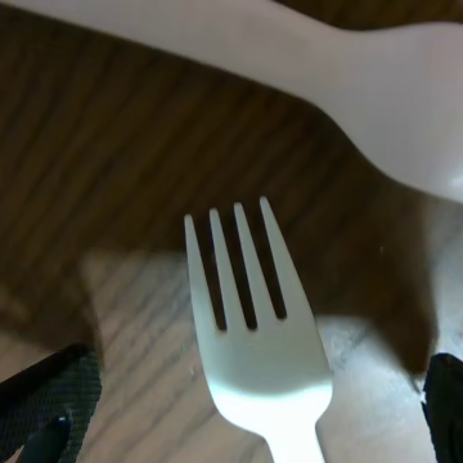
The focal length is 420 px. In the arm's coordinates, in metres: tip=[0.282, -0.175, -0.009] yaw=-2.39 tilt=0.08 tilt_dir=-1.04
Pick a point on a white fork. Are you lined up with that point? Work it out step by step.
White fork: pixel (266, 371)
Spot straight below the gripper: (257, 382)
Gap right in the image ~ 0.002 m
Gap up in the image ~ 0.005 m
Image right, in the arm's axes = (cos(yaw), sin(yaw)) = (cos(-2.39), sin(-2.39)) = (-0.731, -0.683)
Image up, in the arm's axes = (-sin(yaw), cos(yaw)) = (0.683, -0.731)
Move = gap right * image right + gap up * image up = 0.002 * (-0.731, -0.683) + 0.005 * (0.683, -0.731) = (0.002, -0.005) m
Goal = tip + move = (0.282, -0.175) + (0.002, -0.005) = (0.284, -0.180) m
Length of the move = sqrt(0.002**2 + (-0.005)**2) = 0.005 m
Lined up (within 0.02 m)? 0.005 < 0.02, so yes
